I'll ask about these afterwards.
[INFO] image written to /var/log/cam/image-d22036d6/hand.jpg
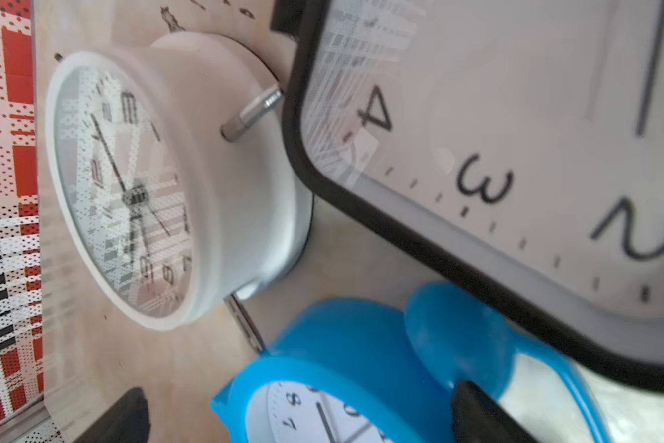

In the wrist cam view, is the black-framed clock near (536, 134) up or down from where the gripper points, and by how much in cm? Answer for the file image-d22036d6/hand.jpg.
7.3 centimetres up
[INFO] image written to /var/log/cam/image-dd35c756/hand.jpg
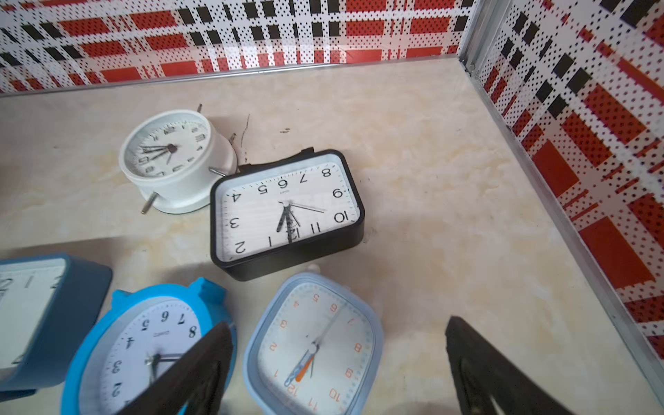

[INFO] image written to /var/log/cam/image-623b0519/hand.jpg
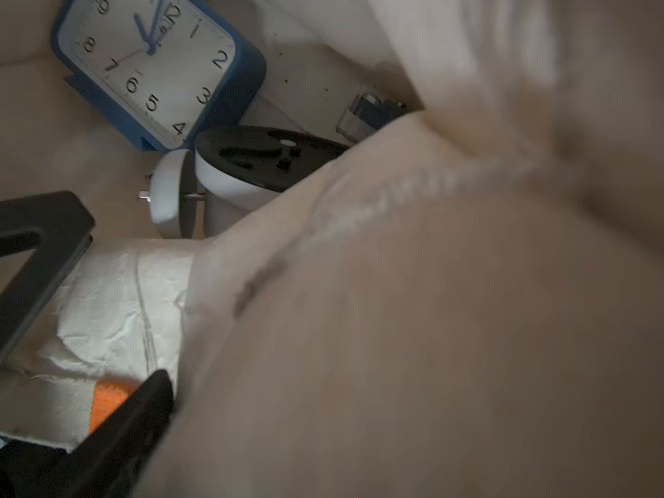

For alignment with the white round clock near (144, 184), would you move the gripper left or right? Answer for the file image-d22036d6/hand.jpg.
left
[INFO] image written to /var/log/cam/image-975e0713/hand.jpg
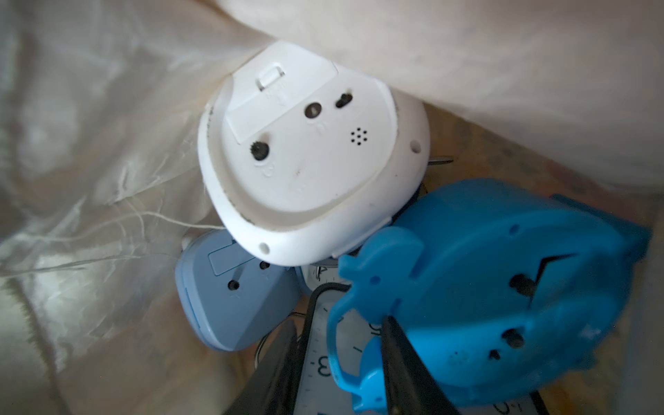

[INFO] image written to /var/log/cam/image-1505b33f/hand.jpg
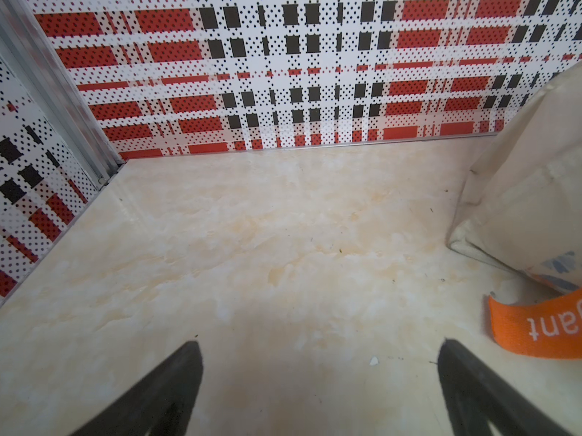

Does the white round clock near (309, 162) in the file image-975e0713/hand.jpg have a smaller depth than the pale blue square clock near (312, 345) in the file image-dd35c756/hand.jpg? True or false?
true
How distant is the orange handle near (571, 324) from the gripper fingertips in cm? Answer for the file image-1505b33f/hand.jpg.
approx. 16.7 centimetres
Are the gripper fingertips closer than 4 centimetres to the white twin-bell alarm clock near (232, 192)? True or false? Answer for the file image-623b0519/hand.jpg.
false
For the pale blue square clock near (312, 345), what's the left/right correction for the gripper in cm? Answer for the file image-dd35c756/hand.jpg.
1.7 centimetres to the left
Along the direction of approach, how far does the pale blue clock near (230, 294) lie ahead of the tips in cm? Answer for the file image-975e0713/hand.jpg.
approx. 6.5 centimetres
